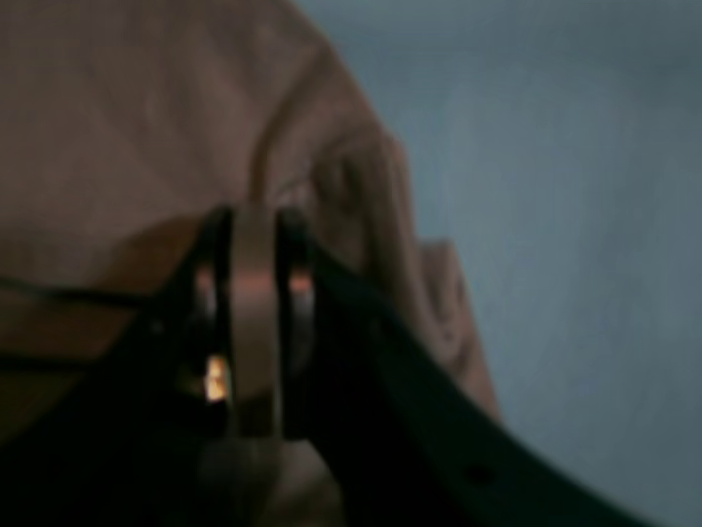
What is the depth value of the surface at 467,90? Reply in plain English. -> The surface at 467,90 sits 0.137 m from the camera.
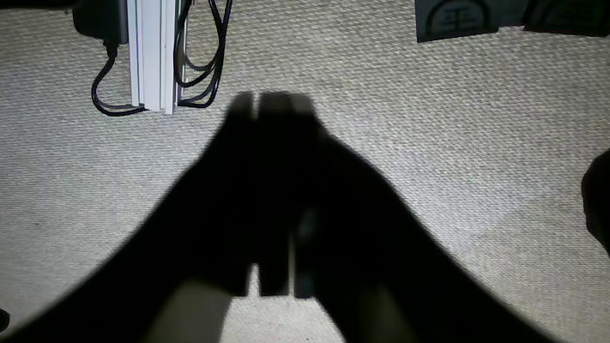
What is the depth value of the surface at 534,152? Reply in plain English. -> The surface at 534,152 sits 0.718 m from the camera.
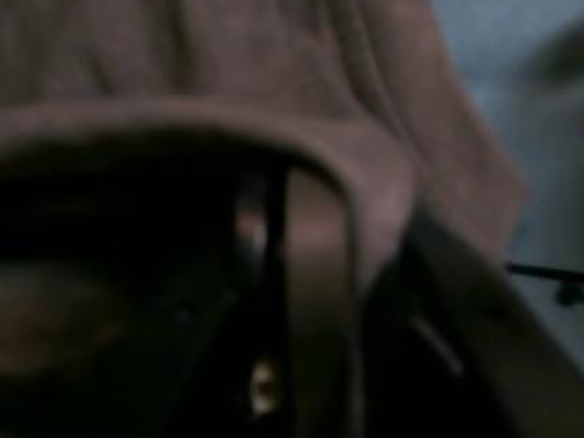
What is the depth value of the surface at 475,88? Reply in plain English. -> The surface at 475,88 sits 0.199 m from the camera.
